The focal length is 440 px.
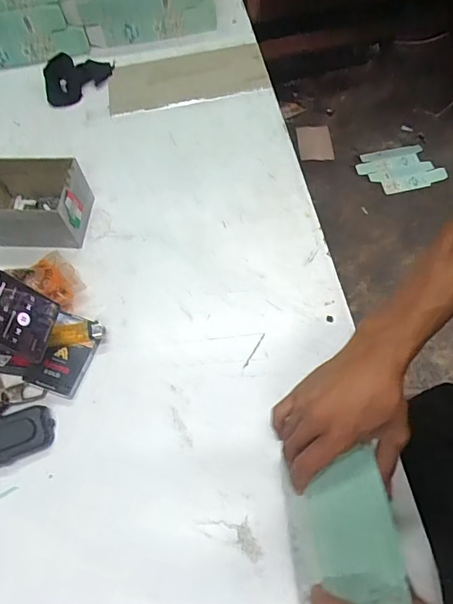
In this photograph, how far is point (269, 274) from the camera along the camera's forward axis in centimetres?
59.7

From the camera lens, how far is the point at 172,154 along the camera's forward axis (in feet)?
2.361

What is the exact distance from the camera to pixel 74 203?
0.615 meters

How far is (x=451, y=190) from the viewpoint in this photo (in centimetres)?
147.6

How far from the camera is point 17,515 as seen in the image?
0.480 meters

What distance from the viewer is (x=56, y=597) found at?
1.430ft

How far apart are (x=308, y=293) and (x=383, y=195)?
42.73 inches

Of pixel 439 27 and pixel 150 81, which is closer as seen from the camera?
pixel 150 81

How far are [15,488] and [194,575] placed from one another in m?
0.222

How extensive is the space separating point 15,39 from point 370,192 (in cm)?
112.9

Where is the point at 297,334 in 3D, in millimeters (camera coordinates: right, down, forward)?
(89, 41, 556)

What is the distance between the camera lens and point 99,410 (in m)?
0.528

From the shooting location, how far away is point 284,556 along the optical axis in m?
0.443

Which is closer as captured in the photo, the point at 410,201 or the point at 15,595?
the point at 15,595

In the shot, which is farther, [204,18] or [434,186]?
[434,186]

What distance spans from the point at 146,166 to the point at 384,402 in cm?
52.1

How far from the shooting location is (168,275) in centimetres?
60.6

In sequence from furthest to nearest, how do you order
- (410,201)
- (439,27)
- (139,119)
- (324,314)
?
(439,27) > (410,201) > (139,119) > (324,314)

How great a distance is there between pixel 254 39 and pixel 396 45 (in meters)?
1.236

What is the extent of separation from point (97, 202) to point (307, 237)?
0.326m

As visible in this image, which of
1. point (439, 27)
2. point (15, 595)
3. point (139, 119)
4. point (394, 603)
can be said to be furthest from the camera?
point (439, 27)

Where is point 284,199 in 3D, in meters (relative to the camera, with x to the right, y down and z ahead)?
(0.086, -0.154, 0.663)

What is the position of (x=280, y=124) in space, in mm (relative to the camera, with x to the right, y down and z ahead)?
(90, -297, 739)
